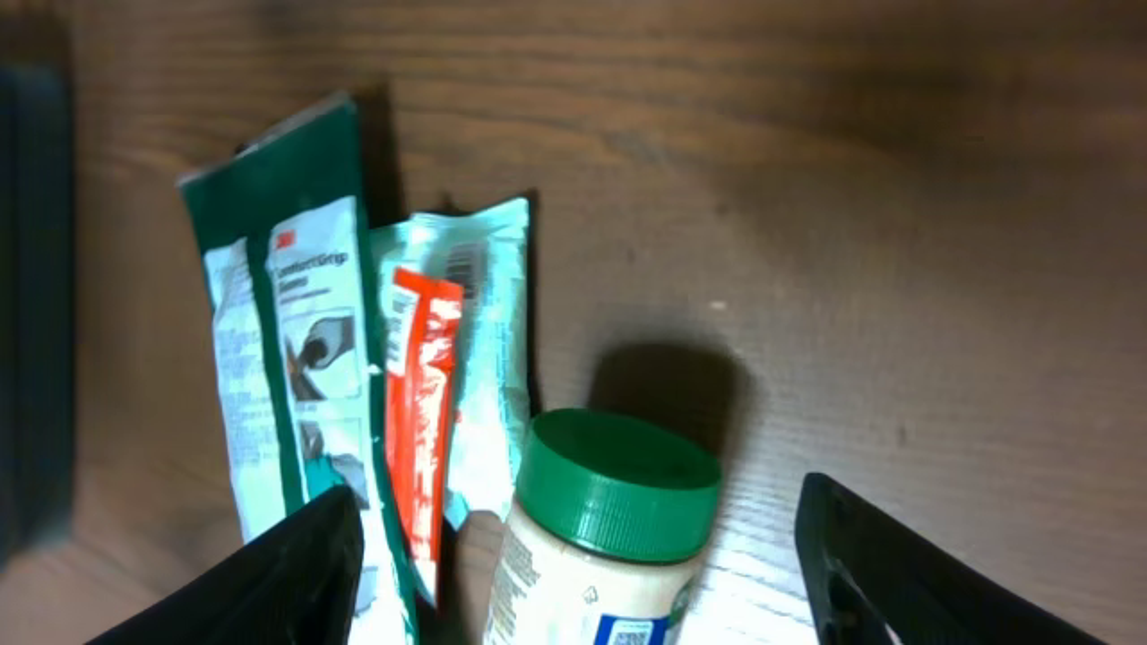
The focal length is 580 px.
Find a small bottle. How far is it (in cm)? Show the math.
Position in the image: (619, 484)
Endpoints: (507, 519), (699, 564)
Apparent size = √((699 - 507)² + (564 - 519)²) = 197 px
Actual size ≈ 6.1 cm
Distance from the camera = focal length × actual size / apparent size = 580 × 6.1 / 197 = 18.0 cm
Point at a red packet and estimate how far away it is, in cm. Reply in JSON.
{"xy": [423, 307], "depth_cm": 21.5}
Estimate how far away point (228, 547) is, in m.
0.328
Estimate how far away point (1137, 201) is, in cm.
16.5
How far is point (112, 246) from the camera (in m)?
0.358
